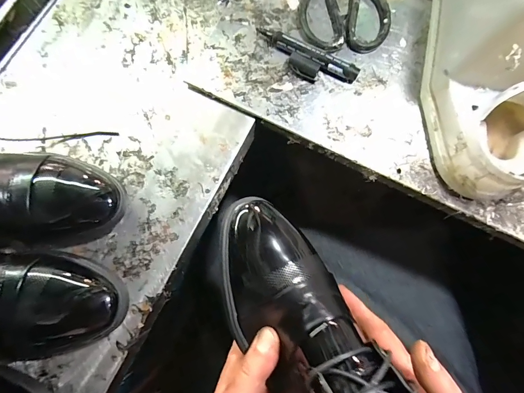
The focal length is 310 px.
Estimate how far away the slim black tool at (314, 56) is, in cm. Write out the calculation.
Opposite edges: (256, 29), (357, 75)
True span across the view ≈ 12.8 cm
Apparent span = √((357 - 256)² + (75 - 29)²) = 111 px
Depth = focal length · true span / apparent span = 310 · 12.8 / 111 = 35.7 cm
